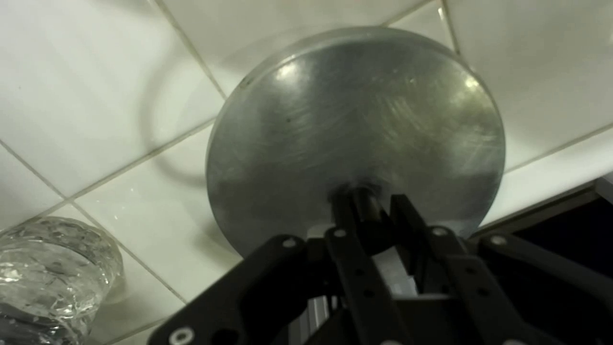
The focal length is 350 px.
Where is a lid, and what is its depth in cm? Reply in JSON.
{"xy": [354, 124], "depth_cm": 15.6}
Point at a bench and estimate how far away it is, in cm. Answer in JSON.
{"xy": [120, 53], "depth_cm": 16.1}
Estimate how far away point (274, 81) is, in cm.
14.6
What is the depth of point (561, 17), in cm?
16.2
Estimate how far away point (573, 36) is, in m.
0.167
